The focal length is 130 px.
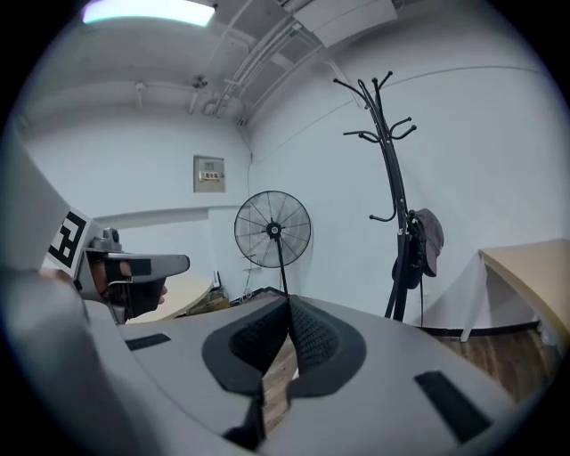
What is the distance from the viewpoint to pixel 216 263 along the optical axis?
188.1 centimetres

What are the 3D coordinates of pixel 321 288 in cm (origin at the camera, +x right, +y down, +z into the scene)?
(41.8, 71.0, 149.8)

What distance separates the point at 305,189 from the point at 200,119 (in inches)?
84.57

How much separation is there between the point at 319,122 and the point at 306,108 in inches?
12.76

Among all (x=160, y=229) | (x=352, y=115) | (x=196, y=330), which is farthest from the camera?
(x=160, y=229)

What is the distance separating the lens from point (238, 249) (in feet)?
6.866

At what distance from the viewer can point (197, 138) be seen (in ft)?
5.446

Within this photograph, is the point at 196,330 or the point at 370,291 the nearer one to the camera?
the point at 196,330

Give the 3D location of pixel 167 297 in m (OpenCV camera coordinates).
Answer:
(-0.739, 0.429, 0.624)

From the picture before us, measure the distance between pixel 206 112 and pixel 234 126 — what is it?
0.571 m

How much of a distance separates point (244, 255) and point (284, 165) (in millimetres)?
1246

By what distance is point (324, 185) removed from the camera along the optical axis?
1345 millimetres

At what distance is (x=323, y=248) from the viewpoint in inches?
56.63

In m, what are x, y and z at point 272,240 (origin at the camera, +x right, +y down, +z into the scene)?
(-0.155, 0.134, 1.524)

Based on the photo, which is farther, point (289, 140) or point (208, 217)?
point (208, 217)

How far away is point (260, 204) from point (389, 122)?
1456mm

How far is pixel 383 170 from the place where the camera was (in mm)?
933

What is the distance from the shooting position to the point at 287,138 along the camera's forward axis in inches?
63.59

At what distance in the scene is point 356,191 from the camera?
112.7 centimetres

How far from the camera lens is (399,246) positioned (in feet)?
1.546

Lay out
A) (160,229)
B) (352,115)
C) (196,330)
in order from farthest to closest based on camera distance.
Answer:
(160,229)
(352,115)
(196,330)

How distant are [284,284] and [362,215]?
3.720 feet

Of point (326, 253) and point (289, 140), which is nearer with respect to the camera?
point (326, 253)
